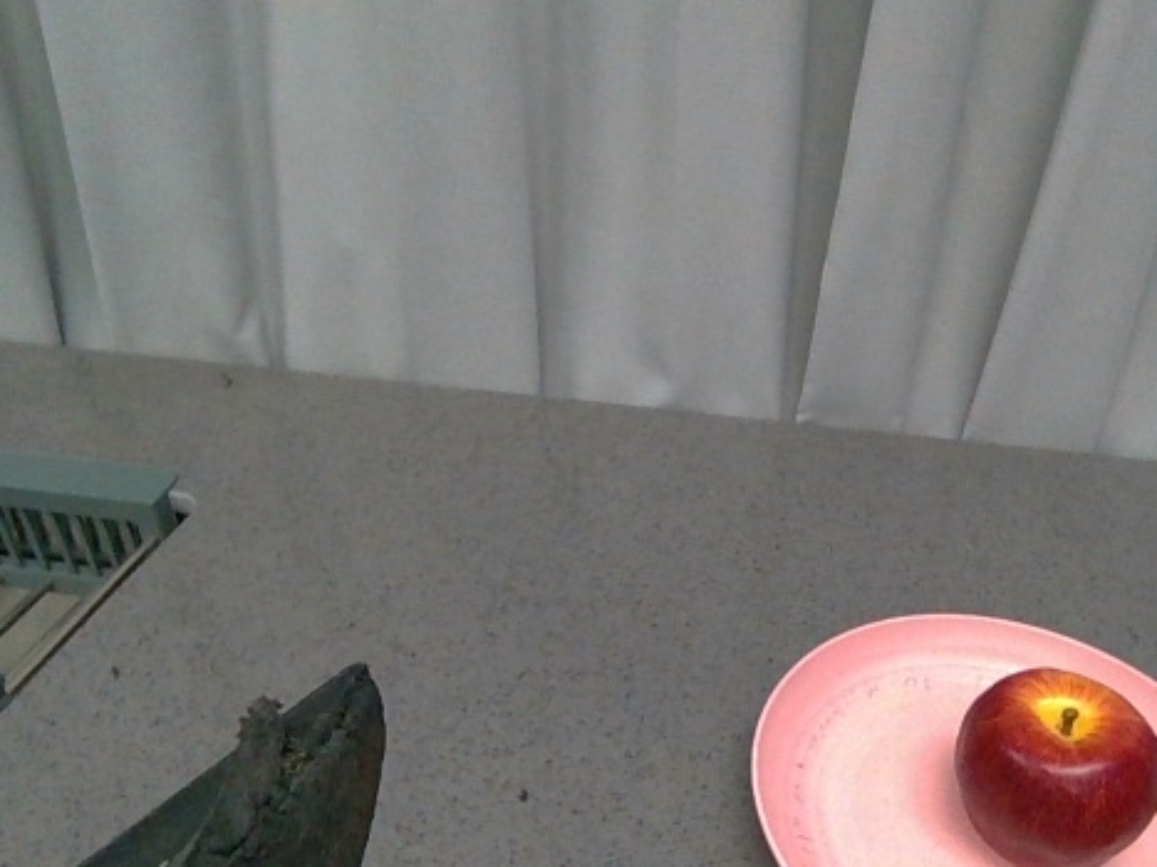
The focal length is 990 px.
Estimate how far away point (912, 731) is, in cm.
48.5
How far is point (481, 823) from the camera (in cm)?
43.2
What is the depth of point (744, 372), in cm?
74.4
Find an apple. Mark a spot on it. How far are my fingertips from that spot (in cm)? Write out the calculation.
Where the fingertips would meet: at (795, 703), depth: about 10.2 cm
Apple: at (1056, 756), depth: about 38.6 cm
Forward = object depth - fingertip depth = 38.6 - 10.2 = 28.4 cm
Right of the fingertips: about 13.1 cm
Down from the fingertips: about 7.3 cm
Straight-line distance = sqrt(forward^2 + right^2 + down^2) = sqrt(28.4^2 + 13.1^2 + 7.3^2) = 32.1 cm
